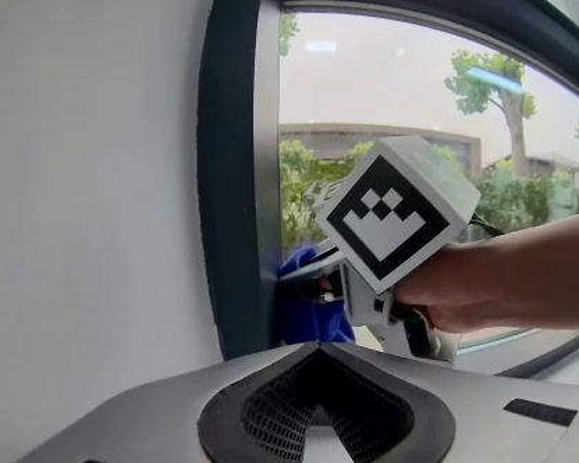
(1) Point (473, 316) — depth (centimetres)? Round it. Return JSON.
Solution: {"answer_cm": 10}
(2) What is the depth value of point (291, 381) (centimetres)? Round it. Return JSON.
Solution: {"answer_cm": 8}
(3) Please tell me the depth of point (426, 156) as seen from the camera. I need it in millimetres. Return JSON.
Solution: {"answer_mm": 105}
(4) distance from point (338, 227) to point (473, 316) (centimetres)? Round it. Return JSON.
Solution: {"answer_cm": 10}
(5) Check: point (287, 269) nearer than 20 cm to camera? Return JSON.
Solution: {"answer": false}
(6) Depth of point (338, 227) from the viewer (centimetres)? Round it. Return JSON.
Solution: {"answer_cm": 12}
